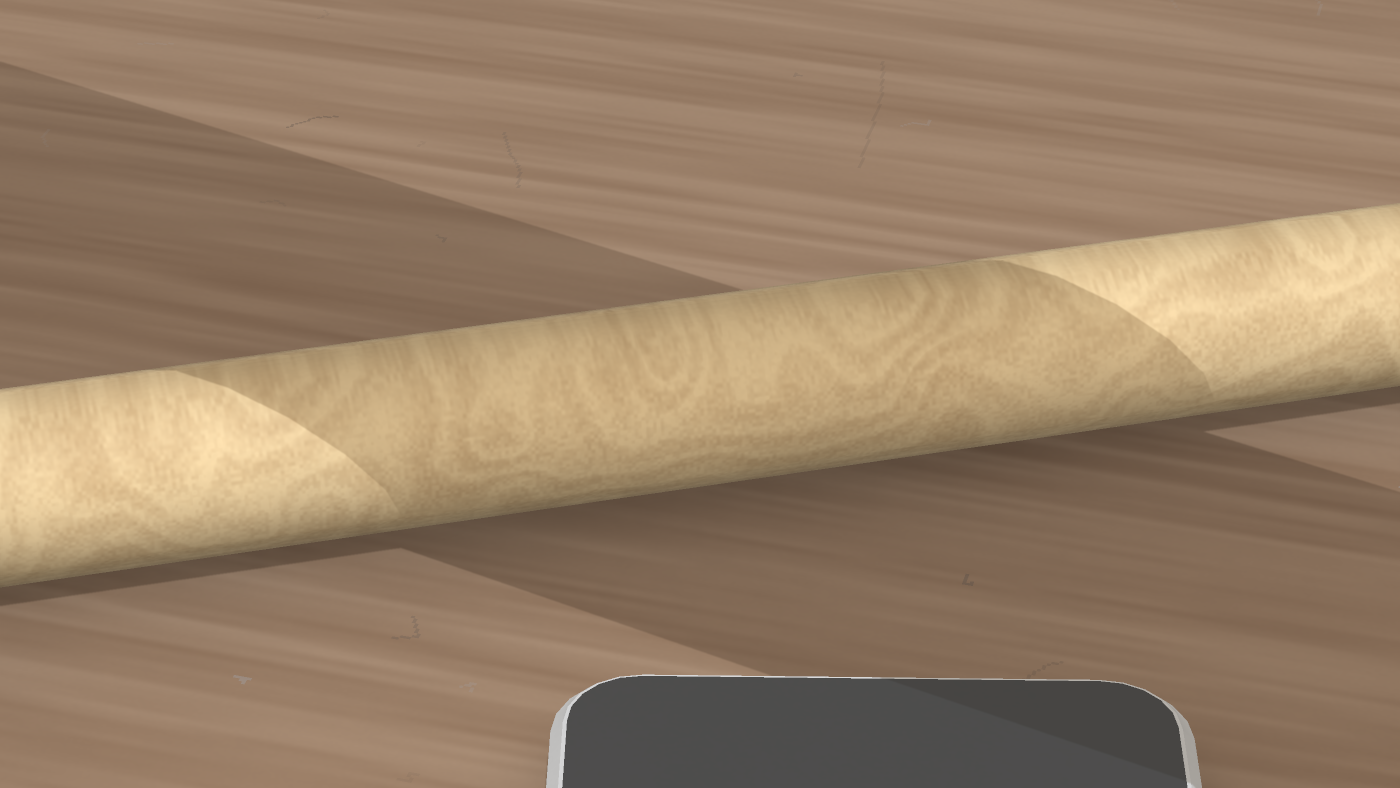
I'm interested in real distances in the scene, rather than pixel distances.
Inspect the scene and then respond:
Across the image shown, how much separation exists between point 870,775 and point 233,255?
0.514 ft

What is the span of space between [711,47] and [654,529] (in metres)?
0.133

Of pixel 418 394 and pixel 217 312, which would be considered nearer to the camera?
pixel 418 394

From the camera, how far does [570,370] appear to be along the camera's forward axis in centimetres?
47.7

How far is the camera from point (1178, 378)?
495 millimetres

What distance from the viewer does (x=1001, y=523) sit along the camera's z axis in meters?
0.490

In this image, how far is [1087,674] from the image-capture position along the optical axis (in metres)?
0.463

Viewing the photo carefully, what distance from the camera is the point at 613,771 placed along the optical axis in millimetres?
433

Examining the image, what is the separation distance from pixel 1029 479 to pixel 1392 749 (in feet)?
0.228

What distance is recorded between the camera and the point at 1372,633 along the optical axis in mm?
470

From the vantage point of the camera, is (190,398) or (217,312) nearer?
(190,398)

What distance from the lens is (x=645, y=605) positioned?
1.557 feet

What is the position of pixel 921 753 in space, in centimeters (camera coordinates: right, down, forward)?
(2.6, 4.2, 43.6)

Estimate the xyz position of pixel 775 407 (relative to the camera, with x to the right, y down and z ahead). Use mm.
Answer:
(10, 2, 482)

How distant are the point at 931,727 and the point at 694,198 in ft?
0.461

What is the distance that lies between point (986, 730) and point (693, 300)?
0.079 metres

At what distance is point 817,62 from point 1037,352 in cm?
11.9

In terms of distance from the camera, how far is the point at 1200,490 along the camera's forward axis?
496 mm

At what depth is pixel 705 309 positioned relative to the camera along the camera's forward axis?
0.486 m

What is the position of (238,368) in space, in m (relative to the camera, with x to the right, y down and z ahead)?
(-0.059, -0.003, 0.474)
